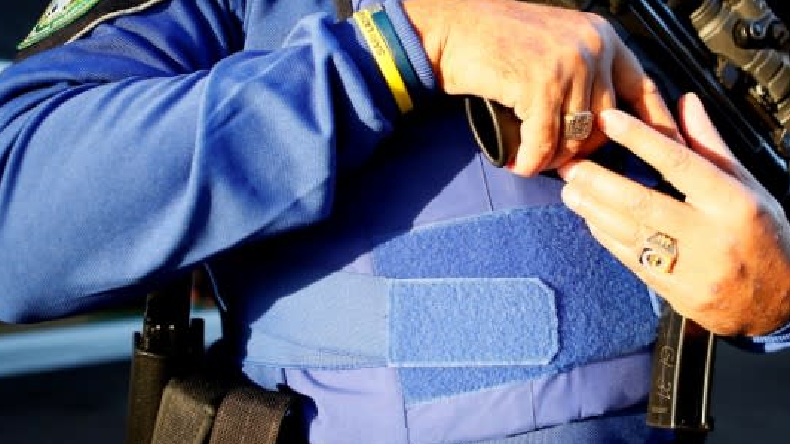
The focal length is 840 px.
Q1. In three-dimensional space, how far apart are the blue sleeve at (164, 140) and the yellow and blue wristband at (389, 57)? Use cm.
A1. 13.7 centimeters

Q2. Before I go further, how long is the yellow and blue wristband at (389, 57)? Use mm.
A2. 65 millimeters

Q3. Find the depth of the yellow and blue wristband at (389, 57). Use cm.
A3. 50.8 centimeters

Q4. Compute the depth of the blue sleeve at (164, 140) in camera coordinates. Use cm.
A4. 47.2 centimeters

